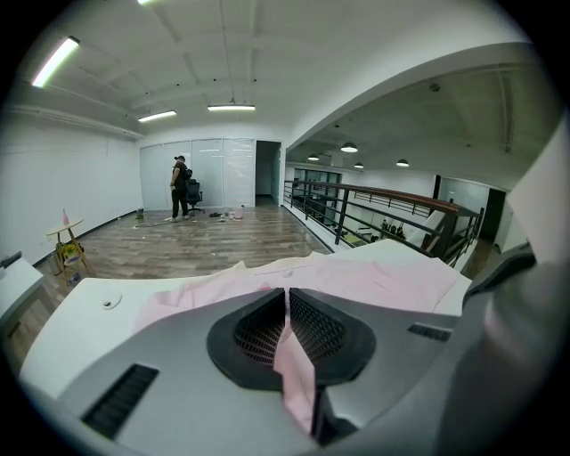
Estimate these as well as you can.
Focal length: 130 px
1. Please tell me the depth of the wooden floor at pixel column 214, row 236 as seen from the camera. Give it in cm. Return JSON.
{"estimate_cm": 221.0}
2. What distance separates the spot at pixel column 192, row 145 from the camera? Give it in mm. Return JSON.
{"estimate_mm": 3488}
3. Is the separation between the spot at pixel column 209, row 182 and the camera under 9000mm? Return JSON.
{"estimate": true}
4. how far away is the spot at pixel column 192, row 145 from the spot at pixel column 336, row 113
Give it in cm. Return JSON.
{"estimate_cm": 426.4}
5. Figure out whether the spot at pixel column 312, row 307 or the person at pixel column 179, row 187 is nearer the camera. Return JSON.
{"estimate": "spot at pixel column 312, row 307"}
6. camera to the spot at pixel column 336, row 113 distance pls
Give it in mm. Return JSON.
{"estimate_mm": 1759}
